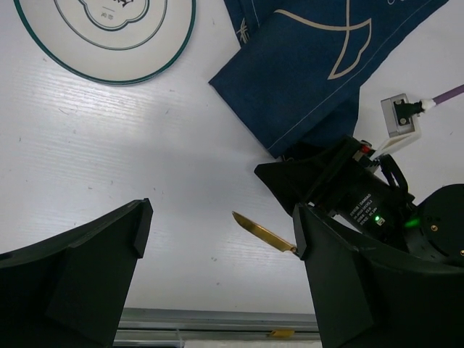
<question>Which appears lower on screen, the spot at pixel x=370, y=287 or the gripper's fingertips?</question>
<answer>the spot at pixel x=370, y=287</answer>
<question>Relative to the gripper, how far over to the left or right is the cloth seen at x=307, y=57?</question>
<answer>right 97 mm</answer>
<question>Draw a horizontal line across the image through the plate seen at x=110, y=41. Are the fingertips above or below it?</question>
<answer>below</answer>
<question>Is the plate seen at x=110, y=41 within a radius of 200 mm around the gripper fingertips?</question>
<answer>no</answer>
